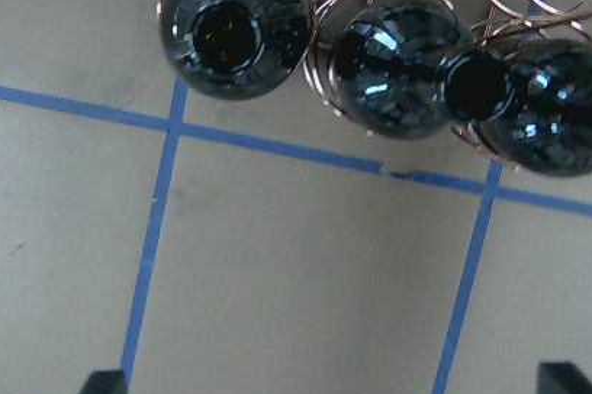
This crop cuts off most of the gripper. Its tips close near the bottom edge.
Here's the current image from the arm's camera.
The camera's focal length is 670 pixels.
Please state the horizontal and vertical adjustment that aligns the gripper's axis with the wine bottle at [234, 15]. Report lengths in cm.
2.7 centimeters left, then 9.2 centimeters up.
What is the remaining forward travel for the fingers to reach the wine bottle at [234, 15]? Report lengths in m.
0.071 meters.
